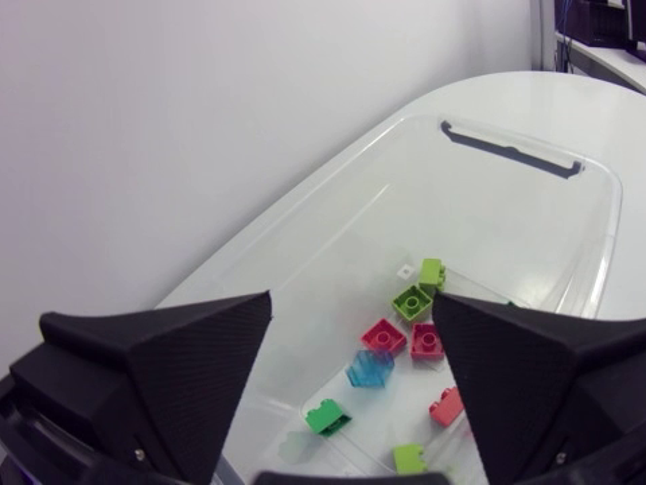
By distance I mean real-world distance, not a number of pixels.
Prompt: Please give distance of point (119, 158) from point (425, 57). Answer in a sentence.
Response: Measured point to point, point (119, 158) and point (425, 57) are 67.7 centimeters apart.

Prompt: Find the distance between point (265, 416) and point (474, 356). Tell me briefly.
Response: From point (265, 416) to point (474, 356) it is 21.4 centimeters.

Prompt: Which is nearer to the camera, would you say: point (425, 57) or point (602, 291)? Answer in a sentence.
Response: From the camera's viewpoint, the closer of point (425, 57) and point (602, 291) is point (602, 291).

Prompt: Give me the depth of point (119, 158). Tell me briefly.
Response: Point (119, 158) lies at roughly 33.0 centimeters from the camera.

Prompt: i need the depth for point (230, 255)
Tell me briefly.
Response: The depth of point (230, 255) is 46.7 centimeters.

